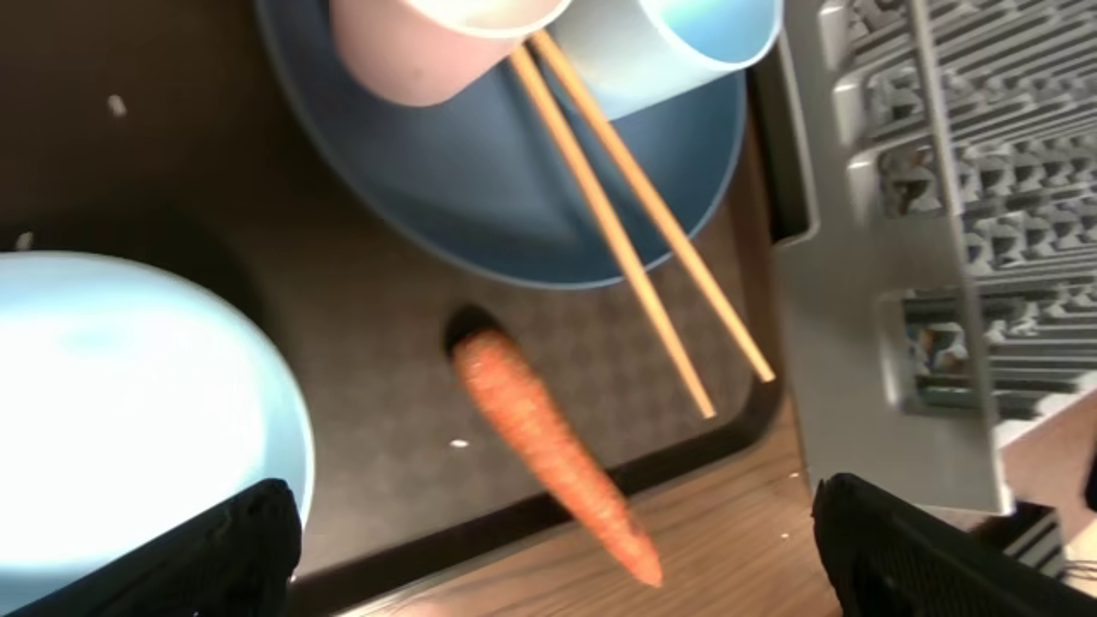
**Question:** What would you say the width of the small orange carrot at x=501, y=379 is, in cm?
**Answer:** ~2cm

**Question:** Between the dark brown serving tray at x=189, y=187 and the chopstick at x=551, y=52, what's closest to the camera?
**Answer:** The dark brown serving tray

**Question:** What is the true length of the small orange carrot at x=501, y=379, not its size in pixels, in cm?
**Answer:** ~13cm

